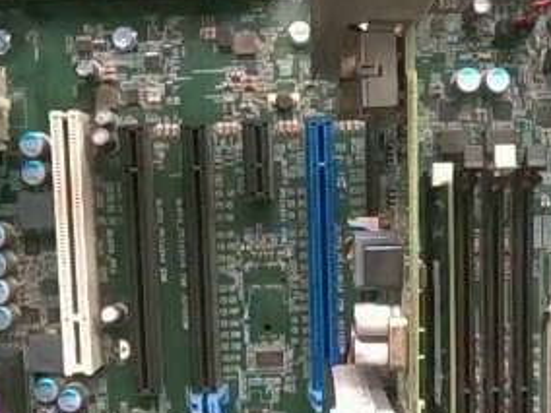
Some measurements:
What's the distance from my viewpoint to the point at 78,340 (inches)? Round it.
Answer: The camera is 10in from the point at 78,340.
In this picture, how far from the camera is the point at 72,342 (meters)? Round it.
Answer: The point at 72,342 sits about 0.25m away.
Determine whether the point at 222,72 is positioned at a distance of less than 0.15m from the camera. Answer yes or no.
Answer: No
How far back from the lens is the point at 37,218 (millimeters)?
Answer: Somewhere near 260mm.
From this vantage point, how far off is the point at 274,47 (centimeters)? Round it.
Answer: Approximately 26cm.
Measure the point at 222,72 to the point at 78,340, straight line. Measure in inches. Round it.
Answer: Straight line: 4in.
